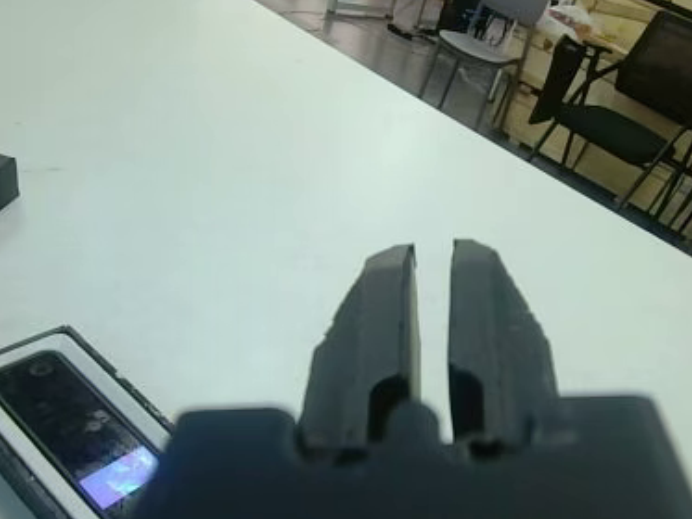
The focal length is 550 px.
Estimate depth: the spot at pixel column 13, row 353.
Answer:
The distance from the camera to the spot at pixel column 13, row 353 is 0.248 meters.
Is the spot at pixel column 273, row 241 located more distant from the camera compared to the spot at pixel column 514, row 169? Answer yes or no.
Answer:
No.
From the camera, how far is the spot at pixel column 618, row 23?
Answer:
The spot at pixel column 618, row 23 lies at roughly 2.515 meters from the camera.
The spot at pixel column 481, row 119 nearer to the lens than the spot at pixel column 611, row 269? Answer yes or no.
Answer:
No.
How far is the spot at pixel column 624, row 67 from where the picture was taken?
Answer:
The distance from the camera to the spot at pixel column 624, row 67 comes out to 2.329 meters.
